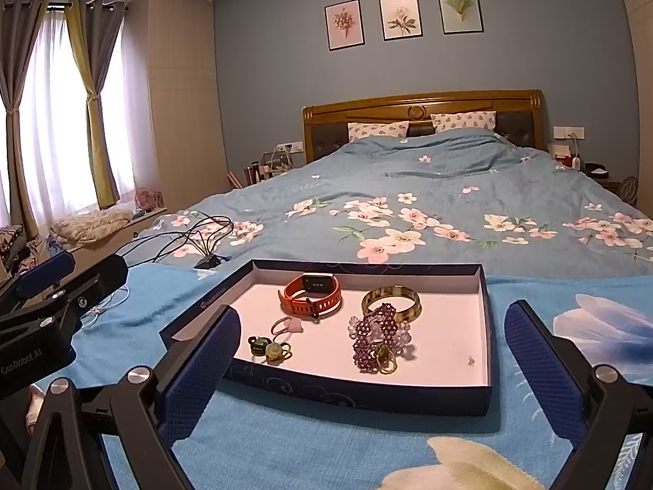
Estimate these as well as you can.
Of the orange watch and the dark blue shallow box, the camera is farther from the orange watch.
From the image, the width of the orange watch is estimated at 6.9 cm.
